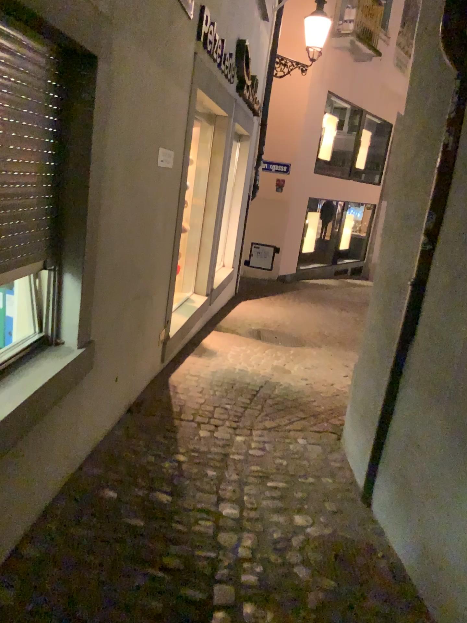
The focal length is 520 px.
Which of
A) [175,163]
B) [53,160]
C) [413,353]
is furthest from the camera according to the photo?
[175,163]

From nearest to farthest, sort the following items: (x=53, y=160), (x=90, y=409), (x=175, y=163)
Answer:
(x=53, y=160) → (x=90, y=409) → (x=175, y=163)

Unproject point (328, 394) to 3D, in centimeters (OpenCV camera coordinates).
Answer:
(78, 72, 417)

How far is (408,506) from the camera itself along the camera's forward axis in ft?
6.93

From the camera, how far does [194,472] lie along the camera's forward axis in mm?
2680

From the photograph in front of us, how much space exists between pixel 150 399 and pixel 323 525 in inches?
62.8

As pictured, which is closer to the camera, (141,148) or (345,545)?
(345,545)

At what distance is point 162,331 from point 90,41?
91.4 inches

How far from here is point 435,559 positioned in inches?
73.0

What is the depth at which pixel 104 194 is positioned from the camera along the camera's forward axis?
7.43ft

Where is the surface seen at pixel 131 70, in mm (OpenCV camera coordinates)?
(-451, -1041, 2293)

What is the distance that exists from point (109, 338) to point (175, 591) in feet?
4.02

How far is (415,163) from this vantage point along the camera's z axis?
2.47 m

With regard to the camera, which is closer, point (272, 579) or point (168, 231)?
point (272, 579)

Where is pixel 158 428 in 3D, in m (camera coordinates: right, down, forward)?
(-0.45, 0.75, 3.12)

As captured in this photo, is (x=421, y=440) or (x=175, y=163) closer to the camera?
(x=421, y=440)

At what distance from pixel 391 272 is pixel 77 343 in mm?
1596

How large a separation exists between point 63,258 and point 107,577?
47.6 inches

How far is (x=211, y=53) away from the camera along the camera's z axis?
159 inches

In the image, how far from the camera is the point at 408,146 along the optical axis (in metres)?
2.54

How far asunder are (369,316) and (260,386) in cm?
157

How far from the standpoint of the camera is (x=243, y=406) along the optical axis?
3.70 metres

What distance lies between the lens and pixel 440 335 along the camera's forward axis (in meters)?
2.06
